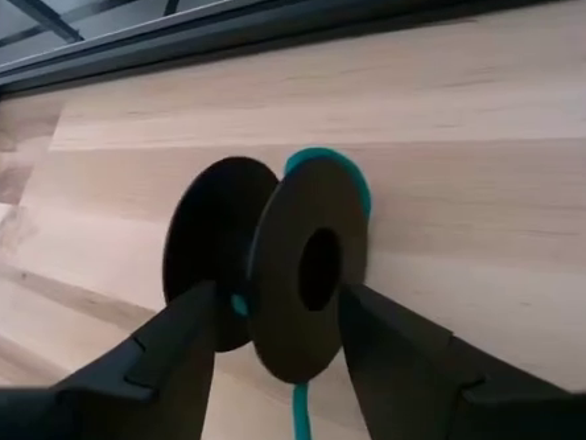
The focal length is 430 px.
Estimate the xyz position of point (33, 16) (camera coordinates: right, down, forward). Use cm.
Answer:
(-101.7, -80.0, 155.6)

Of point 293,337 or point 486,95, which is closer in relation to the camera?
point 293,337

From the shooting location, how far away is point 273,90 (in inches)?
8.28

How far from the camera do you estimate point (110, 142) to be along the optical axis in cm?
26.4

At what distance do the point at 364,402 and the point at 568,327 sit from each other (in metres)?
0.07

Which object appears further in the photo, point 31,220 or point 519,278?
point 31,220

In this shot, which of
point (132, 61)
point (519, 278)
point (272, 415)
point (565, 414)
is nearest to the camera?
point (565, 414)

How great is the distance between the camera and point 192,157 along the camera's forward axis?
22.3cm

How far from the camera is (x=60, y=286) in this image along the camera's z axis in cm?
24.3

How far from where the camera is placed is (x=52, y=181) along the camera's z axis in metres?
0.28

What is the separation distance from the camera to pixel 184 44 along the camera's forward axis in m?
0.24

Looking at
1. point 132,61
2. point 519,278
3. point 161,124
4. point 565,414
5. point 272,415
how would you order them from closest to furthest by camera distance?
point 565,414, point 519,278, point 272,415, point 161,124, point 132,61

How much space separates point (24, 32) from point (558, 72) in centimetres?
293.6

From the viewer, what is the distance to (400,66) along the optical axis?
18.1cm

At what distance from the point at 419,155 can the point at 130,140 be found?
17.3 centimetres

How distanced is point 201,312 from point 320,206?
5.4 cm

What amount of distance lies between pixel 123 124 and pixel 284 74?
0.12 metres

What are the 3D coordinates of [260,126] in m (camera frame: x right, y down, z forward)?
(-0.016, -0.046, 0.207)

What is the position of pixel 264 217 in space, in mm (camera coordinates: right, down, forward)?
(-7, -1, 105)

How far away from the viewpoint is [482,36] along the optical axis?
169 millimetres

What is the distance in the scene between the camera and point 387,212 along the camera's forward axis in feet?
0.54

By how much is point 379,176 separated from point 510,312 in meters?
0.07

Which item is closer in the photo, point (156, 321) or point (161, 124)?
point (156, 321)
